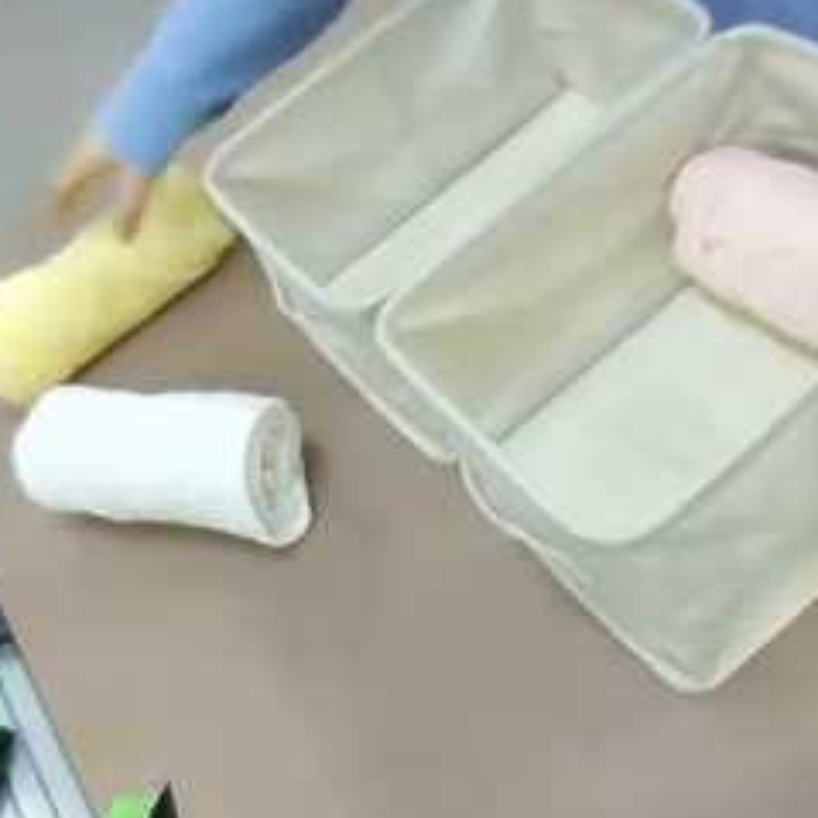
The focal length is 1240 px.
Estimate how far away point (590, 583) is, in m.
0.580
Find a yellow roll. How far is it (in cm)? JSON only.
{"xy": [42, 323], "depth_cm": 88.8}
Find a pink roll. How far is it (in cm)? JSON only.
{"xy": [775, 237], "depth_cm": 64.0}
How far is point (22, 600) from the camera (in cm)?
82.3
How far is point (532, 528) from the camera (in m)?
0.598
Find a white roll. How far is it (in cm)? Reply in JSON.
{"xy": [172, 460], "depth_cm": 73.6}
